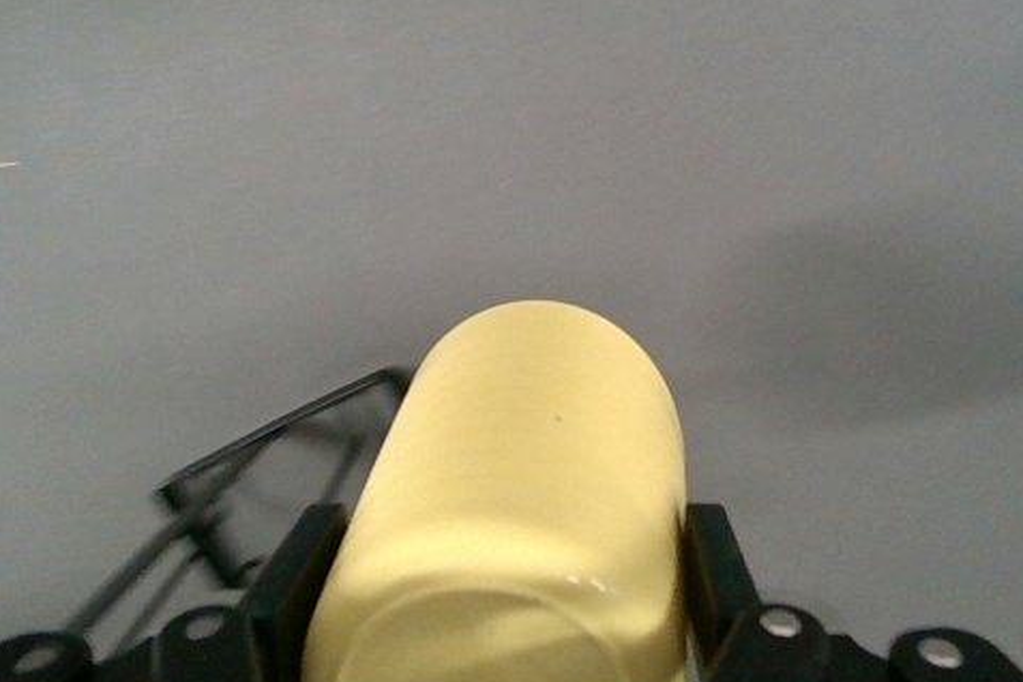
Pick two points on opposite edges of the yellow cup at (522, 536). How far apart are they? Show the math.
True span: about 5.4 cm
Endpoints: (344, 536), (678, 536)
Apparent span = 678 - 344 = 334 px
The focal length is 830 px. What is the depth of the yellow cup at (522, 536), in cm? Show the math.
Distance = focal length * true span / apparent span = 830 * 5.4 / 334 = 13.4 cm
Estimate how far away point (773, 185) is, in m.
0.315
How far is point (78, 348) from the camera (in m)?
0.375
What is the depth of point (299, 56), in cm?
32.7
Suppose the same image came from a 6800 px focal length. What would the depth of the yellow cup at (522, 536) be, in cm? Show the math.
Distance = focal length * true span / apparent span = 6800 * 5.4 / 334 = 109.9 cm
